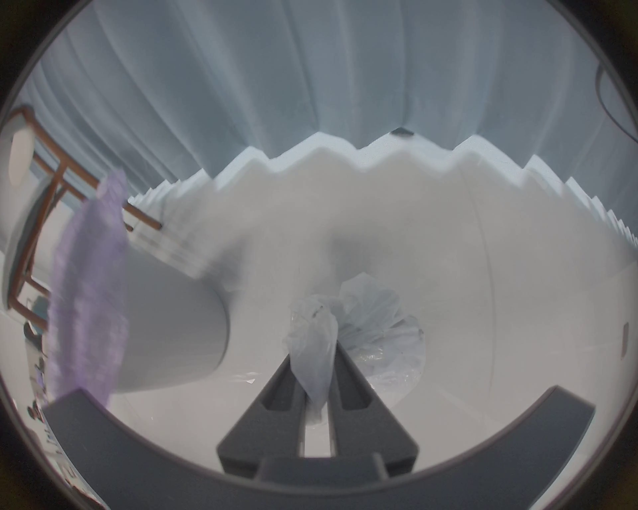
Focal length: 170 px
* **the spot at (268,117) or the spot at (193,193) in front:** the spot at (268,117)
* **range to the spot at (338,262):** 25.6 centimetres
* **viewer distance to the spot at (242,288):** 27.5 centimetres
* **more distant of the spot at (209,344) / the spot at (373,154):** the spot at (373,154)
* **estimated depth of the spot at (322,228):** 28.8 centimetres
